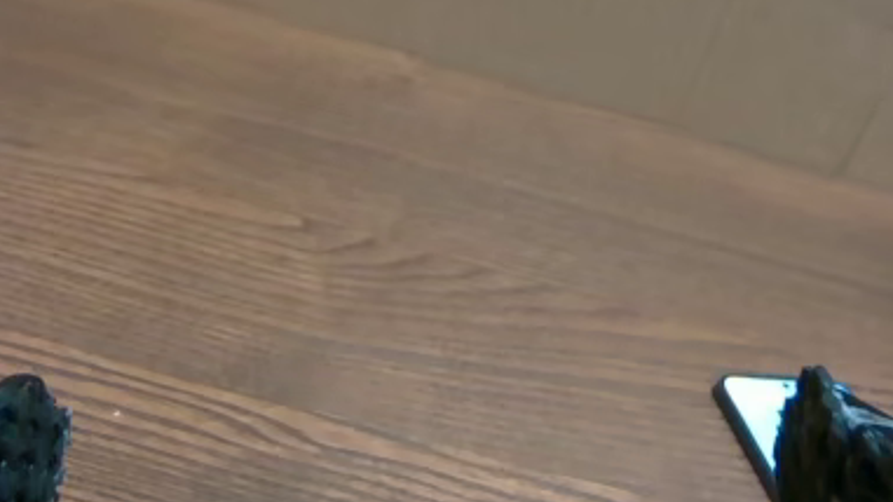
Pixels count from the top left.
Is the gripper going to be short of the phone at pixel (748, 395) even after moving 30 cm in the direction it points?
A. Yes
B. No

B

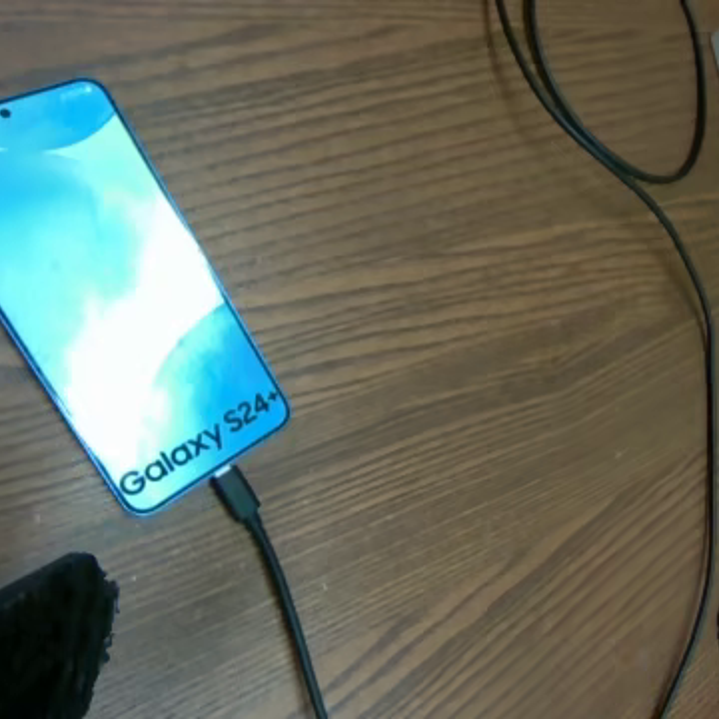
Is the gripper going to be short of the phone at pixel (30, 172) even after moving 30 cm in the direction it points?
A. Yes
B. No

B

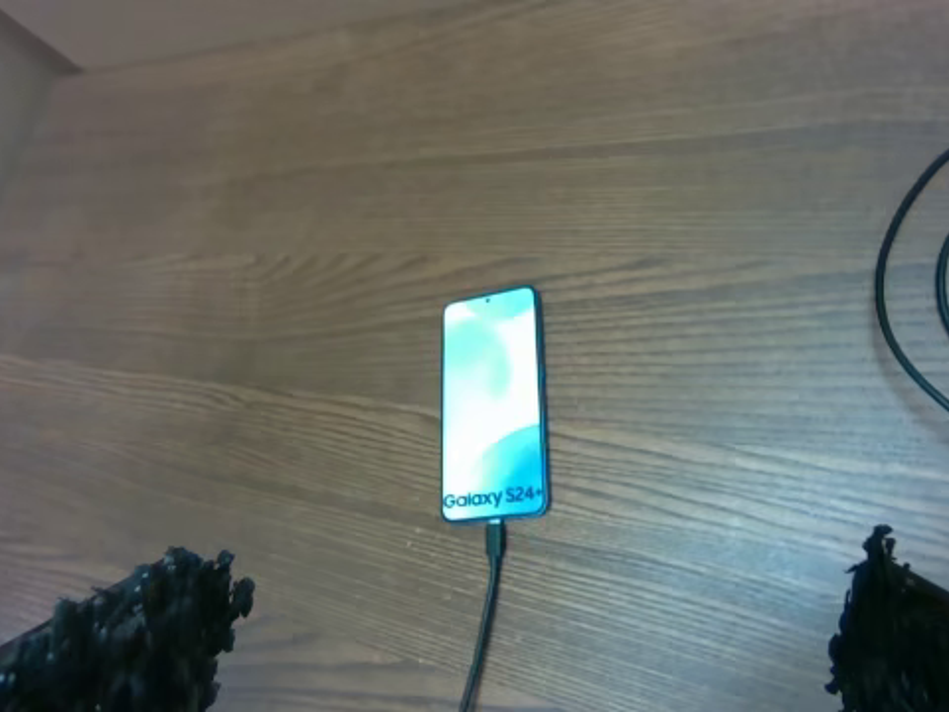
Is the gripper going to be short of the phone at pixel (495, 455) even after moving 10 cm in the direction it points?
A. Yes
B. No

A

